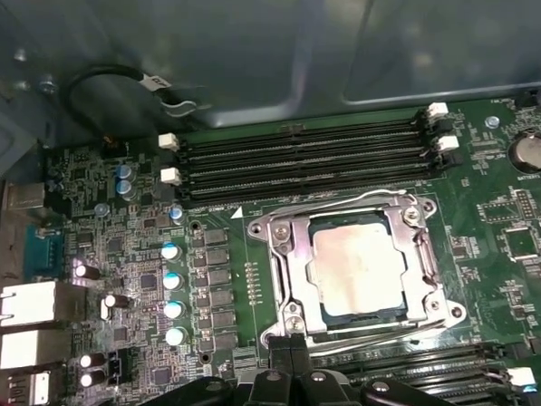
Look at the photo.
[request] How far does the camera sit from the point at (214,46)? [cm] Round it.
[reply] 16 centimeters.
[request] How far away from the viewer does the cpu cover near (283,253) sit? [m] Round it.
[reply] 0.18 meters.
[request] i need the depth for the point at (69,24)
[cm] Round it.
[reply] 13 centimeters.
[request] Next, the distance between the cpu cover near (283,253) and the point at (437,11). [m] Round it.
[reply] 0.13 meters.
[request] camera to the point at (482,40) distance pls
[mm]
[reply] 172 millimeters.
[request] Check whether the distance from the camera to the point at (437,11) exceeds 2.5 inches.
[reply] Yes.
